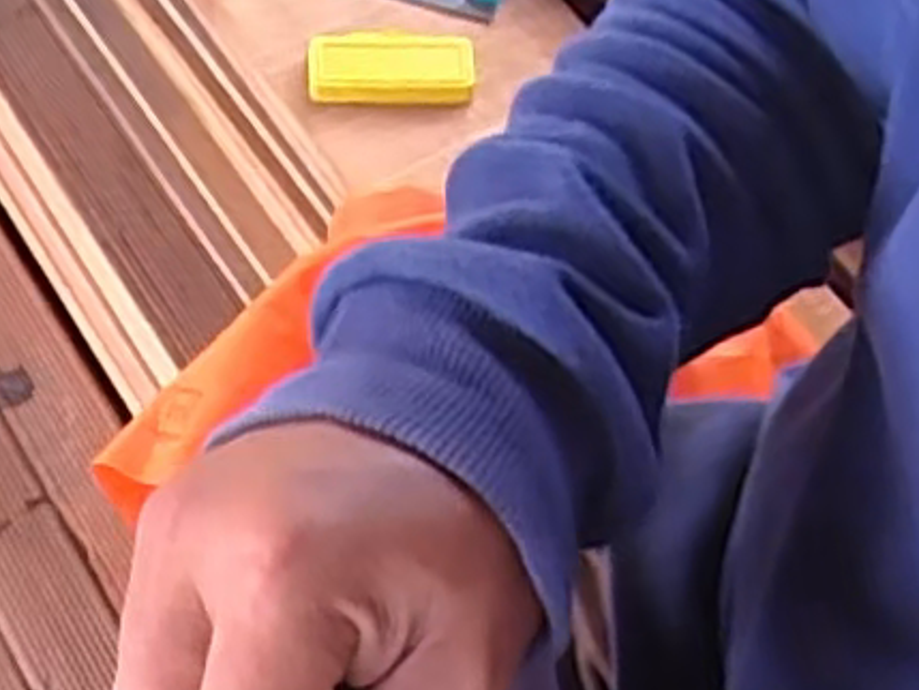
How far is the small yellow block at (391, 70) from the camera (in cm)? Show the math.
Edge pixels: (304, 68), (477, 70)
Physical size: about 9.5 cm
Size in the image = sqrt((477 - 304)^2 + (70 - 68)^2) = 173 px
Focal length: about 1350 px
Depth = focal length * physical size / size in the image = 1350 * 9.5 / 173 = 74.1 cm
